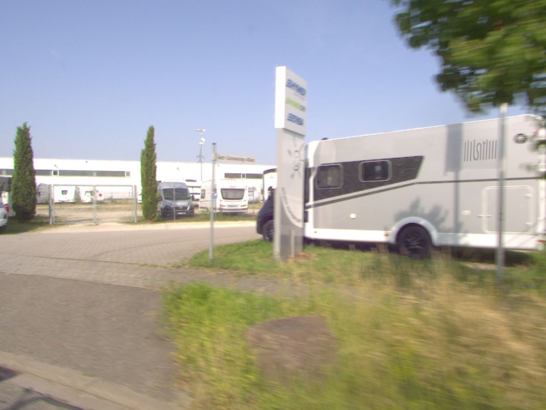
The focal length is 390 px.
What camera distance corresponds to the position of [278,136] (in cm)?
801

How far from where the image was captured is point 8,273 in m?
7.73

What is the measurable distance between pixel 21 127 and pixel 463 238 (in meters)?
21.1

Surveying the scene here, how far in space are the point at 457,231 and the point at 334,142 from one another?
136 inches

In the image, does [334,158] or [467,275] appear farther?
[334,158]

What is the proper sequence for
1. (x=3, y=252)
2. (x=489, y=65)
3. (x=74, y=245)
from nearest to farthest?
(x=489, y=65)
(x=3, y=252)
(x=74, y=245)

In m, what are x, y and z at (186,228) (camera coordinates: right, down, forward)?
(-3.99, 1.03, 17.95)

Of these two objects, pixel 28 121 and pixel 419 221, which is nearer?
pixel 419 221

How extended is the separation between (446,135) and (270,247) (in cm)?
487

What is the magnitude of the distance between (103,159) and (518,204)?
8205 cm

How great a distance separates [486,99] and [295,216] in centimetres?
655

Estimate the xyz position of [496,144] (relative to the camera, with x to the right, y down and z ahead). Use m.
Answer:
(4.29, -1.11, 7.27)

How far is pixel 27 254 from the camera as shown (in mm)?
9808

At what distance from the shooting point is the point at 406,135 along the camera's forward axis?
834 centimetres

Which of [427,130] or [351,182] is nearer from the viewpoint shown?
[427,130]

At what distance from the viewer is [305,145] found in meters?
9.47

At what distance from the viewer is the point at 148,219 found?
2395cm

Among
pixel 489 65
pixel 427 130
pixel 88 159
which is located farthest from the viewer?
pixel 88 159

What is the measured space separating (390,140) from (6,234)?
14761 mm

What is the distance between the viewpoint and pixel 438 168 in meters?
7.93

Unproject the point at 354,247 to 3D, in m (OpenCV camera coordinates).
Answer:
(2.28, 1.13, 10.69)

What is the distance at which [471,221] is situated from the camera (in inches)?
297

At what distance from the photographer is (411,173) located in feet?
27.0
